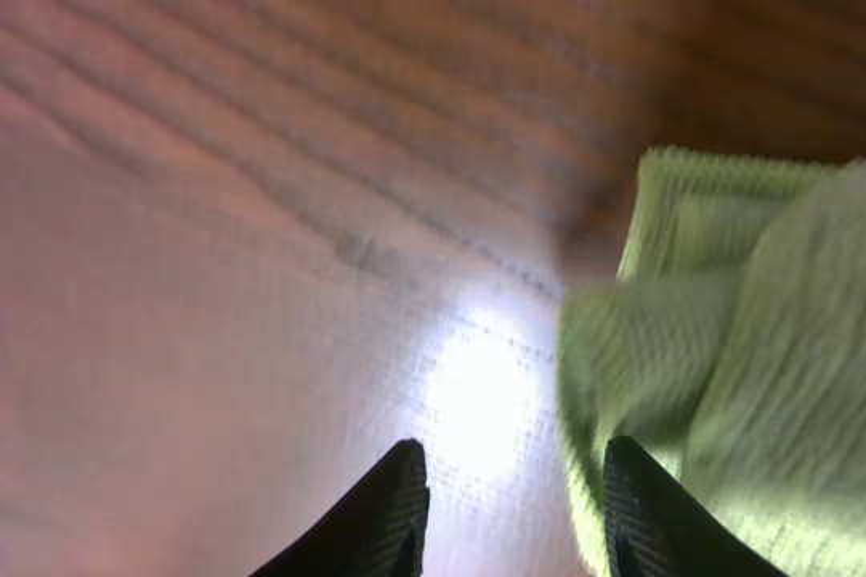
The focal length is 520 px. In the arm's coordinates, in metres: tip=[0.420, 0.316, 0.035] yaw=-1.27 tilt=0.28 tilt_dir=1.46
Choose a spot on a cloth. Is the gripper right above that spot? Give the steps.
Cloth: at (796, 347)
Going straight down, the gripper lands at: (554, 363)
Error right in the picture ≈ 0.052 m
Error up in the picture ≈ 0.018 m
Picture right, in the arm's axes = (cos(yaw), sin(yaw)) = (cos(-1.27), sin(-1.27)) = (0.296, -0.955)
Picture up, in the arm's axes = (-sin(yaw), cos(yaw)) = (0.955, 0.296)
Move = error right × picture right + error up × picture up = 0.052 × (0.296, -0.955) + 0.018 × (0.955, 0.296) = (0.033, -0.044) m
Target = tip + move = (0.420, 0.316) + (0.033, -0.044) = (0.453, 0.272) m
Distance to move = √(0.033² + (-0.044)²) = 0.055 m
Lined up (within 0.02 m)? 0.055 ≥ 0.02, so no
